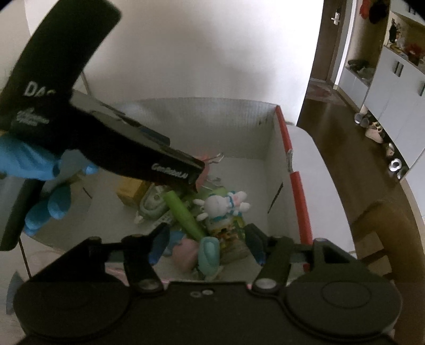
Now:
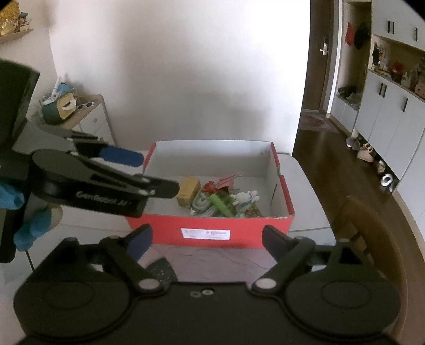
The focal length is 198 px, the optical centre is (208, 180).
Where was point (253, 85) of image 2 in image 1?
[255, 41]
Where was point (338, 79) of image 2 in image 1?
[349, 51]
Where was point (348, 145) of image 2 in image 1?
[357, 121]
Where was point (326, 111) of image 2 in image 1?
[334, 83]
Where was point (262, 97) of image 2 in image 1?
[265, 55]
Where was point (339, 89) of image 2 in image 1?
[349, 62]
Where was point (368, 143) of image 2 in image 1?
[378, 122]
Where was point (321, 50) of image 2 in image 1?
[333, 19]
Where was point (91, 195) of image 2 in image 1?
on the gripper
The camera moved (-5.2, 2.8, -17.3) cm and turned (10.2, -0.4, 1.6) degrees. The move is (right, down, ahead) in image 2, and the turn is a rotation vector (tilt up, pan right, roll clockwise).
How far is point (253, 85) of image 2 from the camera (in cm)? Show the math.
In image 1: (255, 41)
Lens distortion: too large to triangulate
Estimated depth: about 101.2 cm
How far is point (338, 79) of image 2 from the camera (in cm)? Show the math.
In image 1: (349, 51)
Lens distortion: too large to triangulate
Estimated depth: about 198.5 cm
